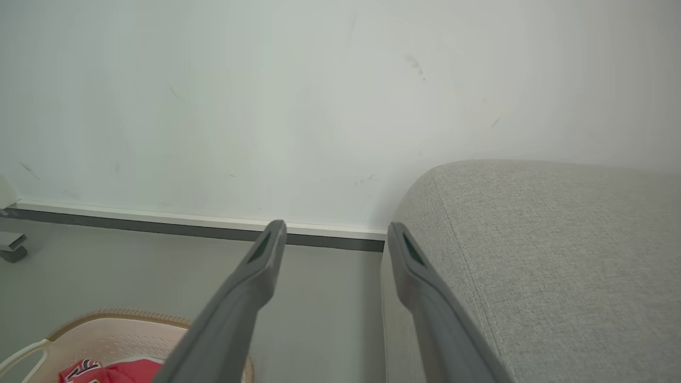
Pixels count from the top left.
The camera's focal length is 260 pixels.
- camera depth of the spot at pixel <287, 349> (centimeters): 48
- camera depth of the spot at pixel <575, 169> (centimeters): 31
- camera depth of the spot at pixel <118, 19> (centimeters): 40
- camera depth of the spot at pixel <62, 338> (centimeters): 33
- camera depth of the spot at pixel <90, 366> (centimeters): 32
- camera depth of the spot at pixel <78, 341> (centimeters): 35
